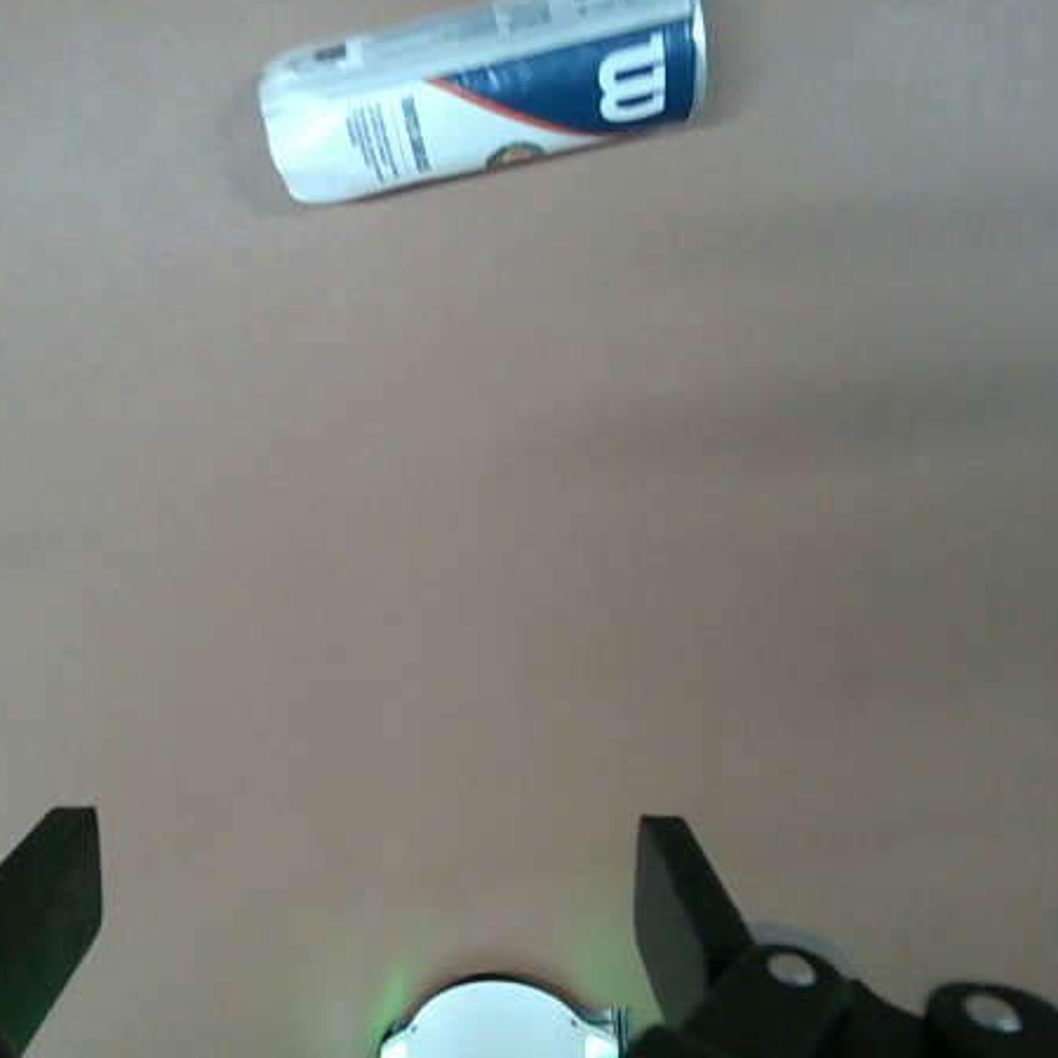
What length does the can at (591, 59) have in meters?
0.210m
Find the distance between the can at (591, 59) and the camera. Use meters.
0.418m
